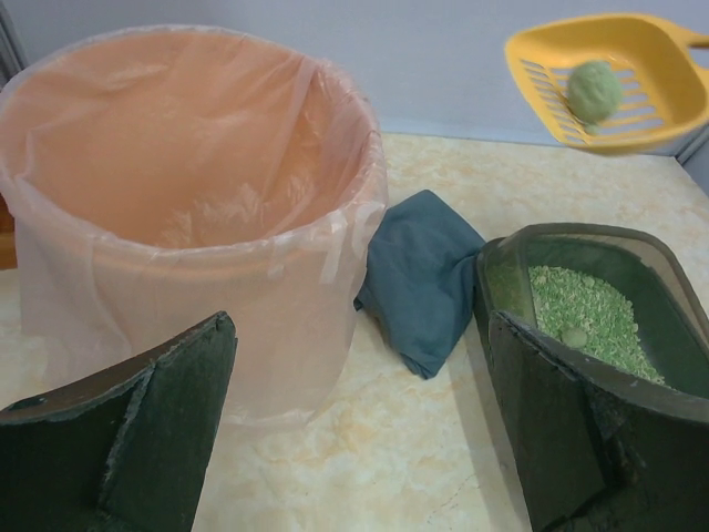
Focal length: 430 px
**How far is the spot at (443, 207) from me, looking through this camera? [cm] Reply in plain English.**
Somewhere near 61.3 cm.

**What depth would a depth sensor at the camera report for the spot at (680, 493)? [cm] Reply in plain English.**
Around 6.1 cm.

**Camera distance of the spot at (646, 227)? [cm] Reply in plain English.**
About 71.7 cm.

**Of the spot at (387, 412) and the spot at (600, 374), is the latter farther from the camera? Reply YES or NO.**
NO

